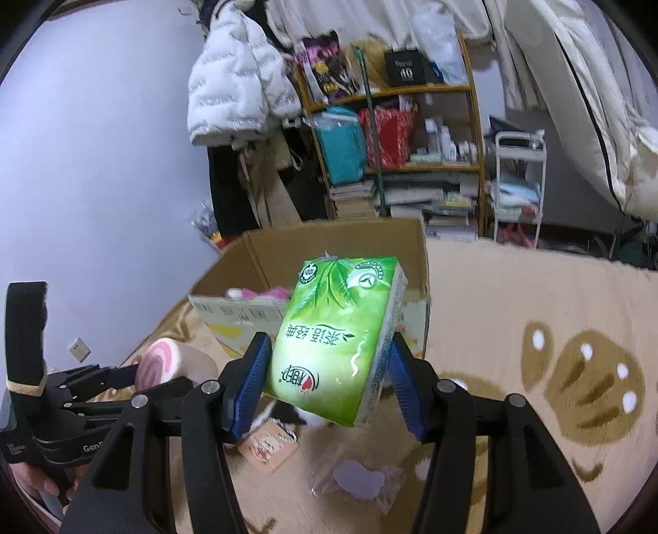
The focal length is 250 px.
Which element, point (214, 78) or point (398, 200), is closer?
point (214, 78)

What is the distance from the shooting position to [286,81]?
0.79 meters

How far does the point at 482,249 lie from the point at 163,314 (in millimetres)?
1332

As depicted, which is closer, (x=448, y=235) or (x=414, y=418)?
(x=414, y=418)

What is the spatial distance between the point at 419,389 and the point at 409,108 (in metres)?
1.05

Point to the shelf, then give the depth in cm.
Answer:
(425,168), 88.9 cm

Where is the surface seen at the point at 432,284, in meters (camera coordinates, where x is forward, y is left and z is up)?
(0.355, -0.156, -0.017)

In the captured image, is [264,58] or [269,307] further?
[264,58]

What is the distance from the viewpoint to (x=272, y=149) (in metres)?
1.04

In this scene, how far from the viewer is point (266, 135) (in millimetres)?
984

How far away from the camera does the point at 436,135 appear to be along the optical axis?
2.885 feet

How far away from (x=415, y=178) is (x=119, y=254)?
1358 mm

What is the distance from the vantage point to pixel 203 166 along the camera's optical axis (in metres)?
1.14

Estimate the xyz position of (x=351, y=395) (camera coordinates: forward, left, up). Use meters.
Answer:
(0.088, -0.009, -0.047)

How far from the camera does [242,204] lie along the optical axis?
1075 mm

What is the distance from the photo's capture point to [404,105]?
79.0 cm

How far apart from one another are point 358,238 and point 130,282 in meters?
1.13

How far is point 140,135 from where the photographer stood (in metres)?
0.82
